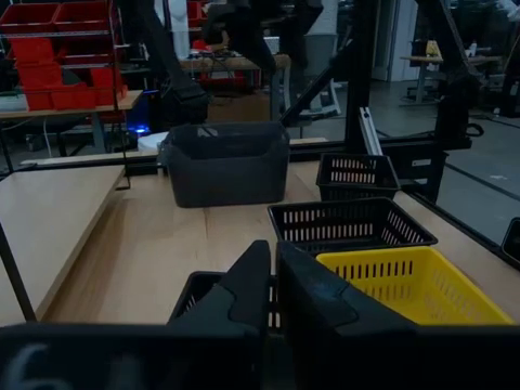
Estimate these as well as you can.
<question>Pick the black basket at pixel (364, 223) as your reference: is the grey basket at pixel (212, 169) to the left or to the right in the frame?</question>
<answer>Left</answer>
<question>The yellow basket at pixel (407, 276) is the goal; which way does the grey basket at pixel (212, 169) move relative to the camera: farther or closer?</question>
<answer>Closer</answer>
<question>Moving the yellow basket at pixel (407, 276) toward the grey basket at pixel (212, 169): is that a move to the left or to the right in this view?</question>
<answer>Left</answer>
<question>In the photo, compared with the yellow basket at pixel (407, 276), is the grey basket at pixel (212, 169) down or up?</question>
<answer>Up</answer>
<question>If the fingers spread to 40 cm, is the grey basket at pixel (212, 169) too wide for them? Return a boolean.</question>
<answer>False</answer>
